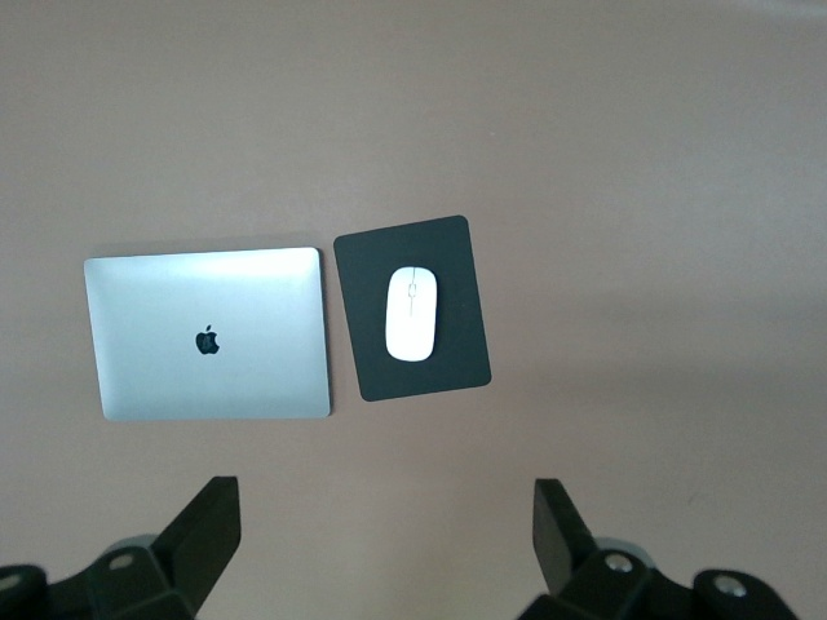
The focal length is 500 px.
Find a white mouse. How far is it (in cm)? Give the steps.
Position in the image: (411, 289)
Opposite edges: (408, 361), (414, 267)
Size in the image = √((414 - 408)² + (361 - 267)²) = 94 px
True size ≈ 11.2 cm
Distance = focal length · true size / size in the image = 500 · 11.2 / 94 = 59.6 cm
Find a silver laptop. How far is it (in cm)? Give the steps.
Position in the image: (213, 335)
Opposite edges: (93, 343), (324, 332)
Size in the image = √((324 - 93)² + (343 - 332)²) = 231 px
True size ≈ 30.4 cm
Distance = focal length · true size / size in the image = 500 · 30.4 / 231 = 65.8 cm
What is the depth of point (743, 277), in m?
0.580
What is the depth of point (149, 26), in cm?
59.0
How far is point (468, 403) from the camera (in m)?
0.621
